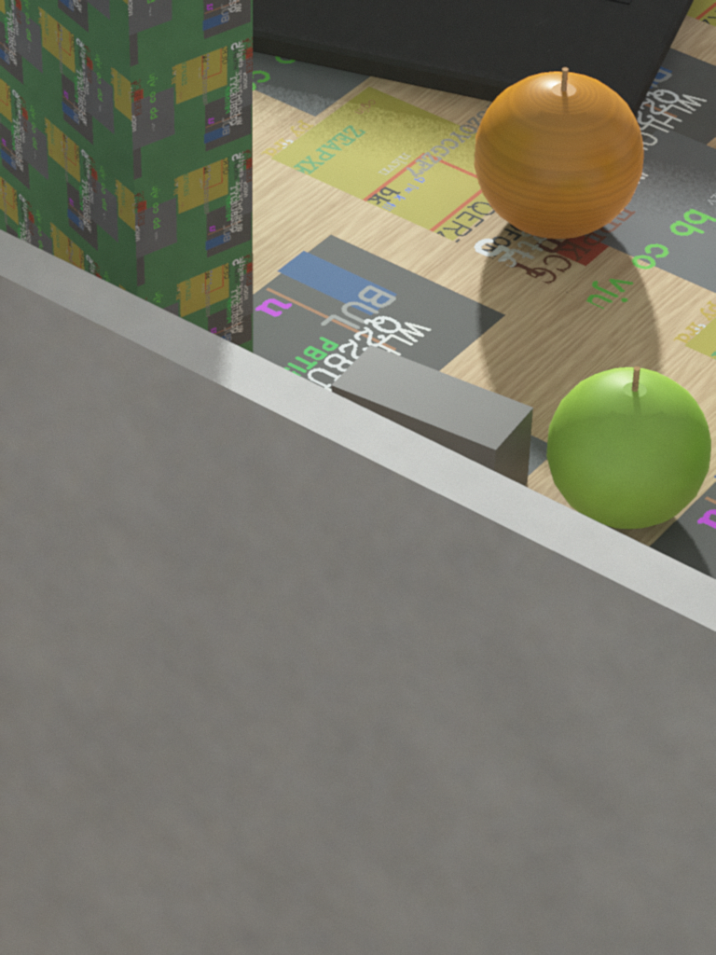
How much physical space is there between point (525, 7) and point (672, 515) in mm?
363

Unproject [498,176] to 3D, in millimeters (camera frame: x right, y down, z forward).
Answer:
(59, -126, 1281)

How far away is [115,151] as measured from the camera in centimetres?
115.4

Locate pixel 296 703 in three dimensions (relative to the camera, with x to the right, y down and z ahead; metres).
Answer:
(-0.022, 0.081, 1.092)

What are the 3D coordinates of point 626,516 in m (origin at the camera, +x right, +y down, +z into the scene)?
(0.100, 0.014, 1.146)

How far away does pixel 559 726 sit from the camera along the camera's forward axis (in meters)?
1.007

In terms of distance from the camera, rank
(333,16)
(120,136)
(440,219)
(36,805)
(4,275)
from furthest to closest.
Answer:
(333,16), (440,219), (36,805), (120,136), (4,275)

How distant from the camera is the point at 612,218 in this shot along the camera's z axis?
1.298m

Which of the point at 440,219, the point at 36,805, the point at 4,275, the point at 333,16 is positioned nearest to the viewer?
the point at 4,275

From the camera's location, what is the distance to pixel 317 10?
1424mm

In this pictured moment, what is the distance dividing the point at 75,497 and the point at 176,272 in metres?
0.124

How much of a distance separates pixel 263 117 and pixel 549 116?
0.535ft

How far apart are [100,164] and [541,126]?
20.3cm

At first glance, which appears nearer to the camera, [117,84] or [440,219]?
[117,84]

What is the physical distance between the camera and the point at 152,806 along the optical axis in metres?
1.187

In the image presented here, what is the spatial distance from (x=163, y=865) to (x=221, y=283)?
9.07 inches

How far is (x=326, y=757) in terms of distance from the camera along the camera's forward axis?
1.098 m

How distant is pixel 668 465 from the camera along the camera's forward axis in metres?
1.136

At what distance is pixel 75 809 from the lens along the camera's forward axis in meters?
1.224

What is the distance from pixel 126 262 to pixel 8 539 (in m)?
0.119

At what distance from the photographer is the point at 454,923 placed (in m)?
1.104

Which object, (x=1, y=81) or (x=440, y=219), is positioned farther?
(x=440, y=219)
